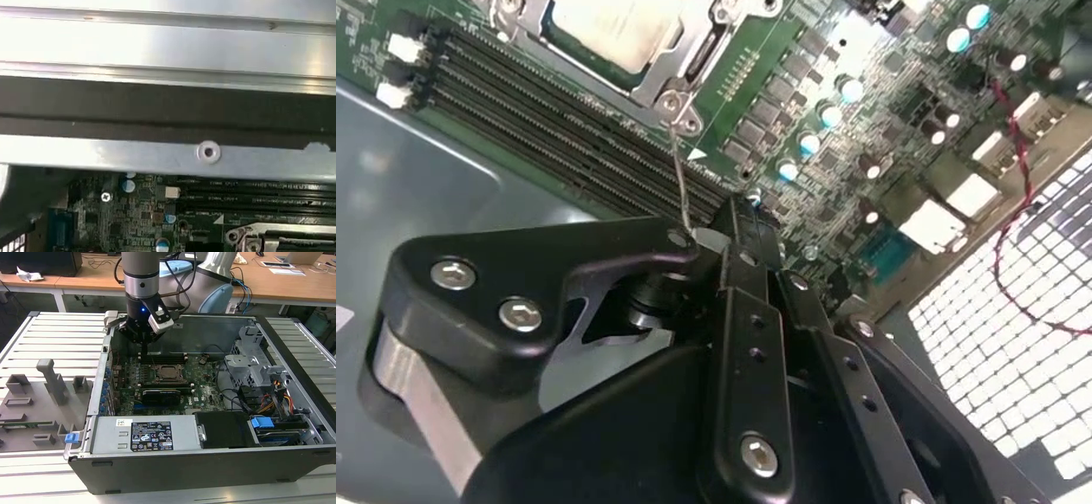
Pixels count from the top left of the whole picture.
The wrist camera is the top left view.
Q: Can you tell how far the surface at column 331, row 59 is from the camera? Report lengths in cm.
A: 24.8 centimetres
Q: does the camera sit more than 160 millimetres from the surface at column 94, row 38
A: yes
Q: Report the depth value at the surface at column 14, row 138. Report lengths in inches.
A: 2.9 inches
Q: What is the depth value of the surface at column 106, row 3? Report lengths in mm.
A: 247 millimetres
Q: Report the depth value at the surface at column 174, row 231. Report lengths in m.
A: 0.218 metres
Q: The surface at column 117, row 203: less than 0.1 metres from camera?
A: no
